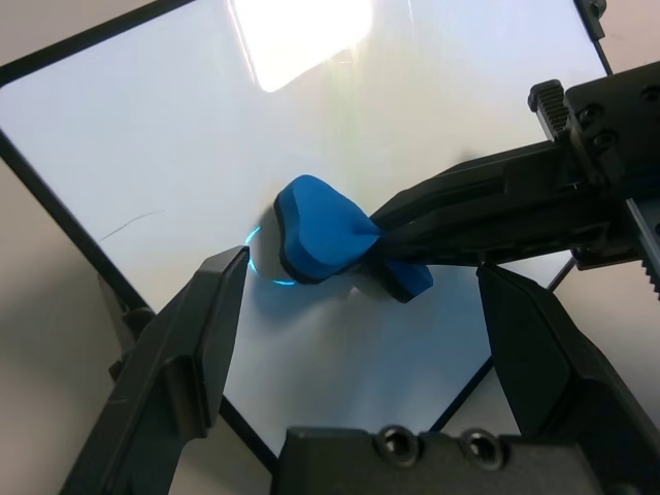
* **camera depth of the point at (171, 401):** 7.9 cm
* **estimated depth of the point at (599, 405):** 7.8 cm
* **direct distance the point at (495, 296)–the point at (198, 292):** 7.8 cm
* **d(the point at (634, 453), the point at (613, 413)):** 0.7 cm
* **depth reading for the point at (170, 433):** 7.9 cm
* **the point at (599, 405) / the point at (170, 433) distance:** 8.3 cm
